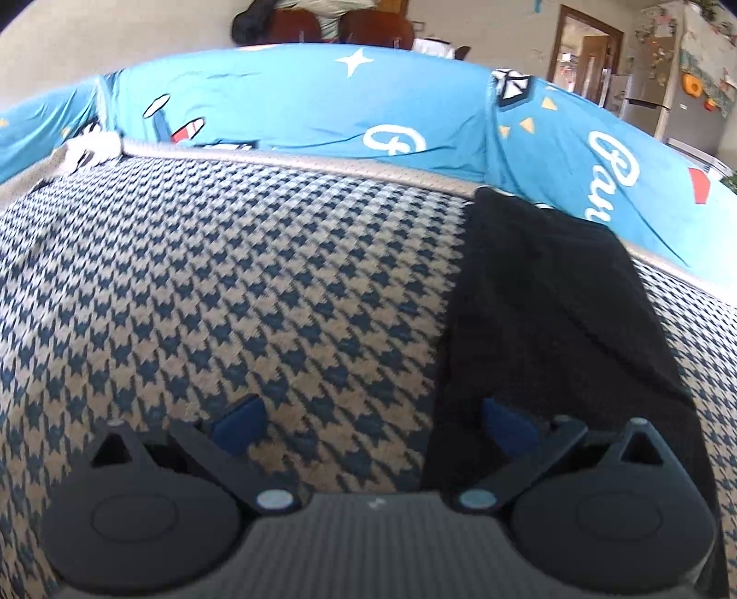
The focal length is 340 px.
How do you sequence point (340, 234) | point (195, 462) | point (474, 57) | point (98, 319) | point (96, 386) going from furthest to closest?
1. point (474, 57)
2. point (340, 234)
3. point (98, 319)
4. point (96, 386)
5. point (195, 462)

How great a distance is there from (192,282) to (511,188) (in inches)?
14.27

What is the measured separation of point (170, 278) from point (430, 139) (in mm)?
328

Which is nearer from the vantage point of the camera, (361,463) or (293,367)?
(361,463)

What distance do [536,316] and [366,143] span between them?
1.042ft

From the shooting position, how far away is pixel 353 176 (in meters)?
0.38

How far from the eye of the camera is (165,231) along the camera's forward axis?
25.5cm

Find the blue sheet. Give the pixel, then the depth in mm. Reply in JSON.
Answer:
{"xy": [299, 105], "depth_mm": 387}

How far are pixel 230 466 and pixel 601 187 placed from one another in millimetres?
477

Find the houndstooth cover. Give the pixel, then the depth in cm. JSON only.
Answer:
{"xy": [230, 277], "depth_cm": 22.2}

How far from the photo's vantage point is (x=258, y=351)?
177mm

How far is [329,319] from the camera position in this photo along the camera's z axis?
0.673 feet

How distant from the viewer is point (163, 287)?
0.20m

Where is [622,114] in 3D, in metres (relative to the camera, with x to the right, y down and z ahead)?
(1.885, -1.557, 1.753)

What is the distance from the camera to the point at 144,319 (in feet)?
0.59

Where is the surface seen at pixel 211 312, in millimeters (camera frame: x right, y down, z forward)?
(-102, -3, 196)

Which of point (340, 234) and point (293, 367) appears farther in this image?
point (340, 234)

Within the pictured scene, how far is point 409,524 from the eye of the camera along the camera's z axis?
0.170 feet

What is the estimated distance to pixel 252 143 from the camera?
0.42 m
